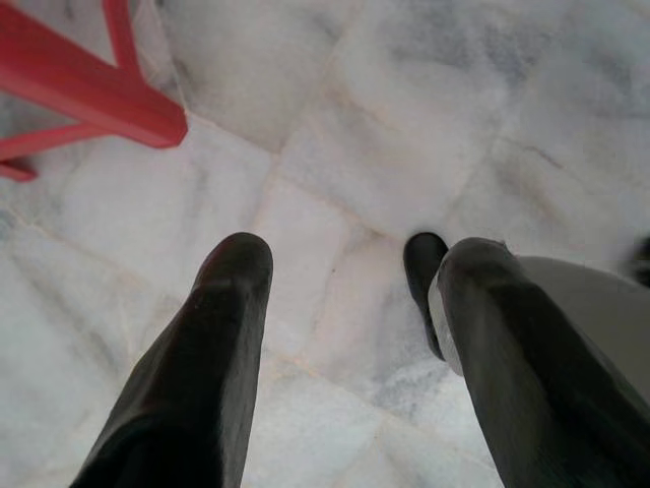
1. what depth is the surface at [37, 282] at
No need to be exact. Say it as you would aloud.
seventy-two centimetres
2. Camera-to-surface at [44, 316] range? No need to be exact. Say it as you would aloud.
seventy-two centimetres
3. I want to know how far the surface at [313, 357] is from the camera. No need to be exact. Say it as you would aloud.
sixty-five centimetres
